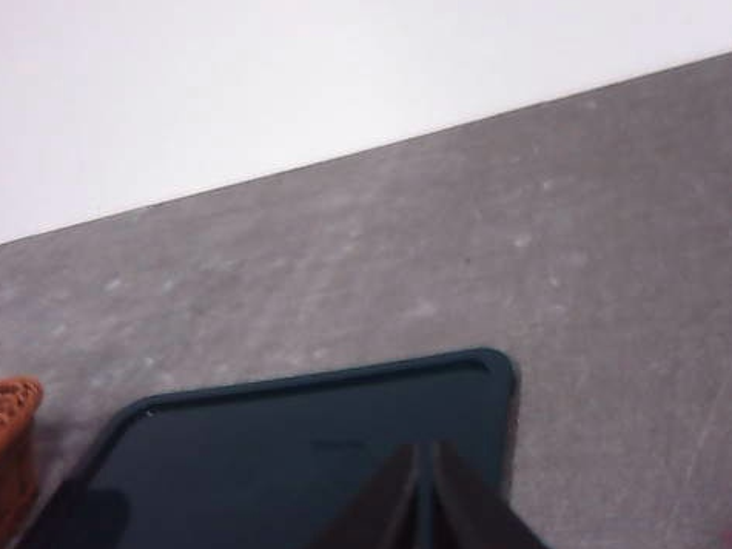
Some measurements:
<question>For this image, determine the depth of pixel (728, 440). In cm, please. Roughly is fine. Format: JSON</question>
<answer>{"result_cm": 28}</answer>
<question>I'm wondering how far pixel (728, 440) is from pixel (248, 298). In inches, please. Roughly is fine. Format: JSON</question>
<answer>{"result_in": 15}</answer>
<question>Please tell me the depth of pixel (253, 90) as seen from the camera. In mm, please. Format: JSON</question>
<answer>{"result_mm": 761}</answer>
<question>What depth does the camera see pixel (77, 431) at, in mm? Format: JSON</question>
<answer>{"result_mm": 485}</answer>
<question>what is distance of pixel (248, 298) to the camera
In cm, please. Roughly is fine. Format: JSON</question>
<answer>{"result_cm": 56}</answer>
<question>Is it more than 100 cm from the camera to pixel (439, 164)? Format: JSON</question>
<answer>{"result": false}</answer>
